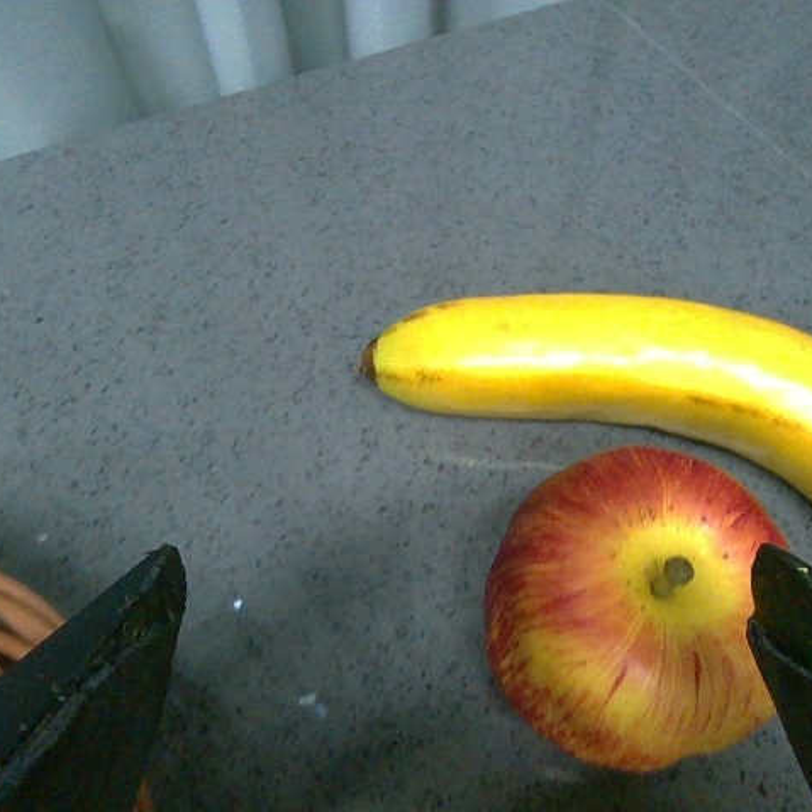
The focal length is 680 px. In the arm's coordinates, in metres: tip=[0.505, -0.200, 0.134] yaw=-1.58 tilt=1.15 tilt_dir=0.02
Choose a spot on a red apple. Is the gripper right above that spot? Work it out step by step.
Red apple: at (634, 612)
Spot straight below the gripper: (442, 712)
Error right in the image ~ 0.037 m
Error up in the image ~ 0.004 m
Image right, in the arm's axes = (cos(yaw), sin(yaw)) = (cos(-1.58), sin(-1.58)) = (-0.009, -1.000)
Image up, in the arm's axes = (-sin(yaw), cos(yaw)) = (1.000, -0.009)
Move = error right * image right + error up * image up = 0.037 * (-0.009, -1.000) + 0.004 * (1.000, -0.009) = (0.004, -0.037) m
New position = tip + move = (0.505, -0.200) + (0.004, -0.037) = (0.509, -0.237) m
Distance to move = sqrt(0.004**2 + (-0.037)**2) = 0.037 m
Lined up (within 0.02 m)? 0.037 >= 0.02, so no
